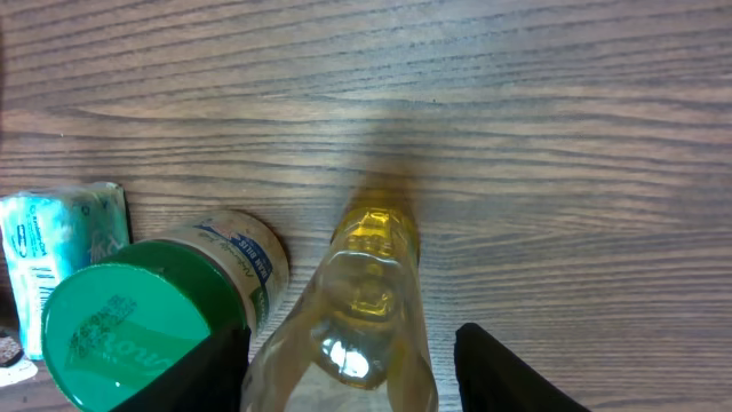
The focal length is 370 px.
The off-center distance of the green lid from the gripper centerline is 73 mm to the left.
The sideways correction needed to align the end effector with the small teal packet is 134 mm to the left.
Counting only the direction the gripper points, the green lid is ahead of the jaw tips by 25 mm.
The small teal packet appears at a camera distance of 164 mm.
